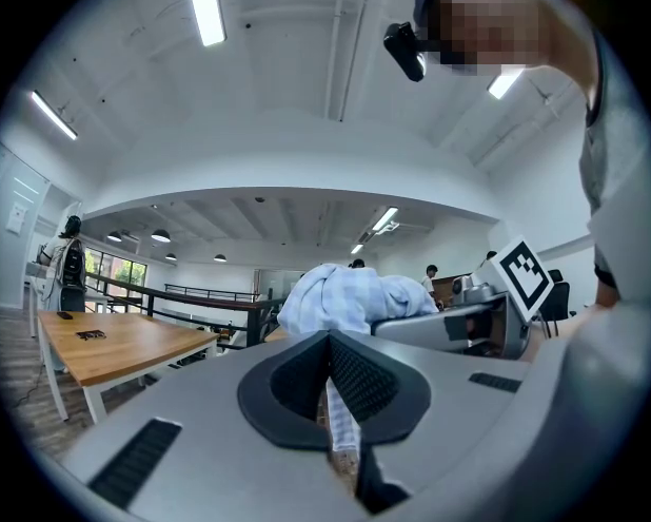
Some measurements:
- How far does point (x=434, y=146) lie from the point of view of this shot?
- Around 1.82 metres
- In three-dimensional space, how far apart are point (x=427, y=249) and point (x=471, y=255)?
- Around 1.40 metres
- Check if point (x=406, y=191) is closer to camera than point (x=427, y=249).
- Yes
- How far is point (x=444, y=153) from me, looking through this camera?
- Around 1.82 metres
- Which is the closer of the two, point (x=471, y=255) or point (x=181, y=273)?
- Point (x=471, y=255)
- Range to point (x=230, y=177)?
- Around 1.46 metres
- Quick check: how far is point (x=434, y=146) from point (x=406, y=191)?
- Around 1.26 metres
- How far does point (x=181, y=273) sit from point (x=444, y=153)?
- Around 8.80 metres
